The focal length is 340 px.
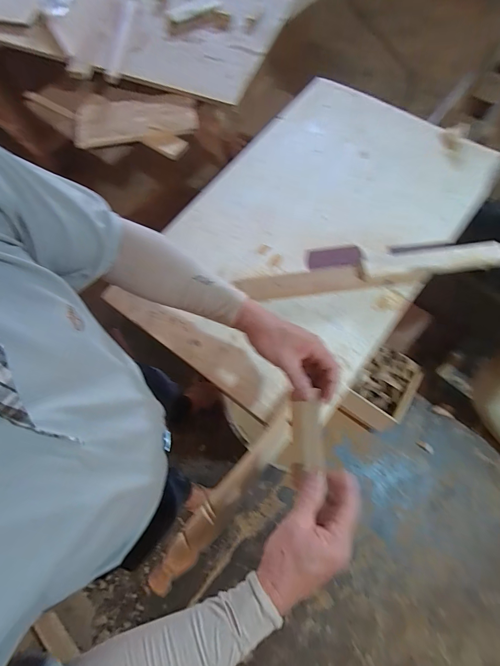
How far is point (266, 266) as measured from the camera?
0.726 meters

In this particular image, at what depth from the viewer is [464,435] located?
148.4 cm

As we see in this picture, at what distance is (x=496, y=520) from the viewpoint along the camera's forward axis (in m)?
1.375

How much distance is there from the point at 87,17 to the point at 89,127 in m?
0.473

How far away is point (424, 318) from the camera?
135.1 cm

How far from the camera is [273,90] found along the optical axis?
1.426 m

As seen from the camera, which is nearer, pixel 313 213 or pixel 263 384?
pixel 263 384

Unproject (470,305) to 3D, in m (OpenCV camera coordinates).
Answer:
(0.762, -0.095, 1.176)

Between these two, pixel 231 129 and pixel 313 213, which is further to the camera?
pixel 231 129

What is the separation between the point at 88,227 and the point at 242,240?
40.8 centimetres

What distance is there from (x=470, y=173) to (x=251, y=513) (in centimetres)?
136.4

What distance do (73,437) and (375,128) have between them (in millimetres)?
938

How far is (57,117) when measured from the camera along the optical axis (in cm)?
112.7

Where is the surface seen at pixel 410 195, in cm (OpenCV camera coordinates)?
(37.3, -32.0, 79.0)

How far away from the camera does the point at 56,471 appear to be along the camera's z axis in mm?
277

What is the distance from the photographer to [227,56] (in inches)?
42.90

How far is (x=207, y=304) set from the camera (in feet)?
1.633

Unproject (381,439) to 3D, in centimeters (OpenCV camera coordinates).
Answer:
(57.8, 47.0, 149.5)

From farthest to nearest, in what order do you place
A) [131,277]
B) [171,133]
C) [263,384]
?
[171,133] > [263,384] > [131,277]

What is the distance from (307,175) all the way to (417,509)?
1.392 m

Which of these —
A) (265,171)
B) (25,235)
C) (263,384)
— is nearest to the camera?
(25,235)

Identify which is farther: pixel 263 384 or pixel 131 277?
pixel 263 384

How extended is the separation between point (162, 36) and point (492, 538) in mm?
2242
